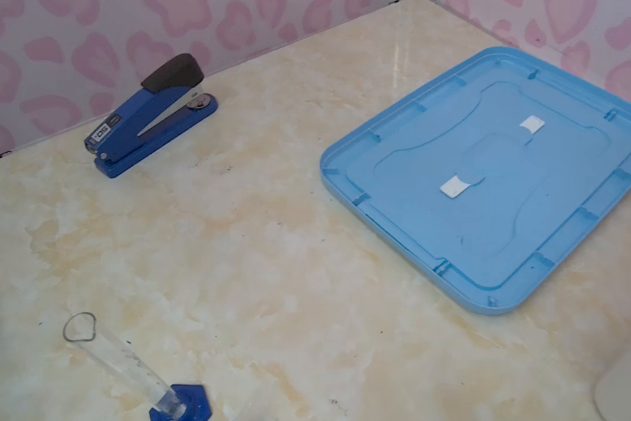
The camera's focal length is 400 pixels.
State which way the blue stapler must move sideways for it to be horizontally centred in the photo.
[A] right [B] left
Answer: [A] right
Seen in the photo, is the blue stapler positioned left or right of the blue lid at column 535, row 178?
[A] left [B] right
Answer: [A] left
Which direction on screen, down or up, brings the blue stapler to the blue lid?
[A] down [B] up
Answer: [A] down
